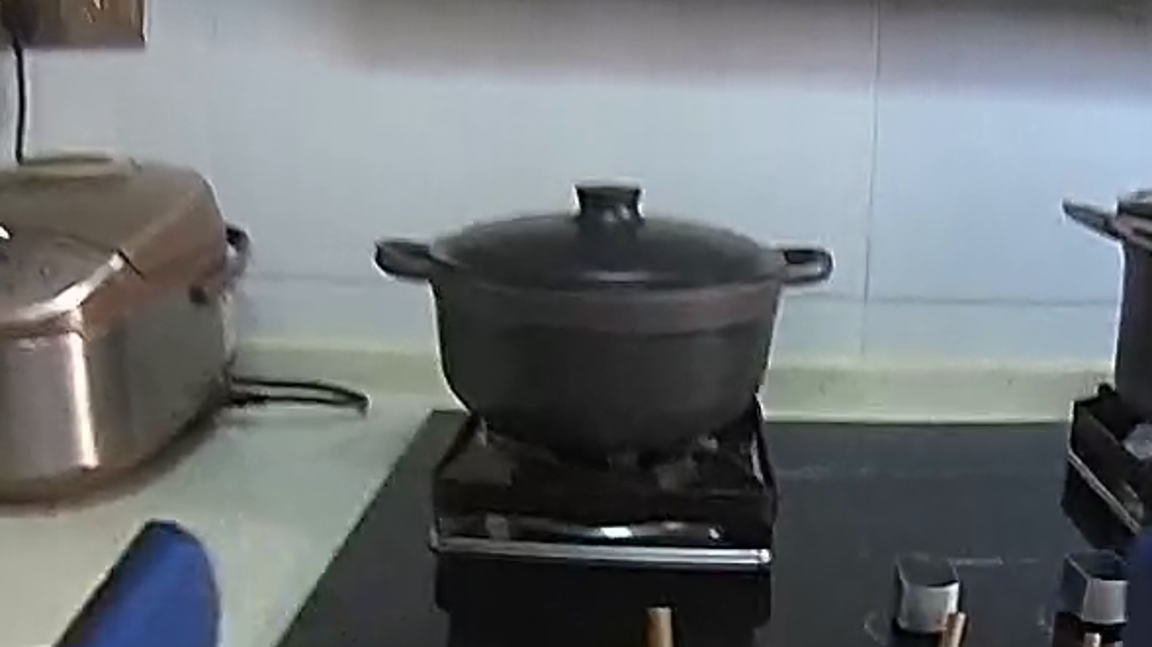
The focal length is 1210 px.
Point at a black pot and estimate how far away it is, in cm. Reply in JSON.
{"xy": [595, 329], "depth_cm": 71.0}
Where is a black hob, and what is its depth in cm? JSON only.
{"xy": [974, 497], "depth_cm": 84.2}
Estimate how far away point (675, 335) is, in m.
0.721
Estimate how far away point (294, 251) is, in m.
1.091
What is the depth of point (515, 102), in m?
1.075
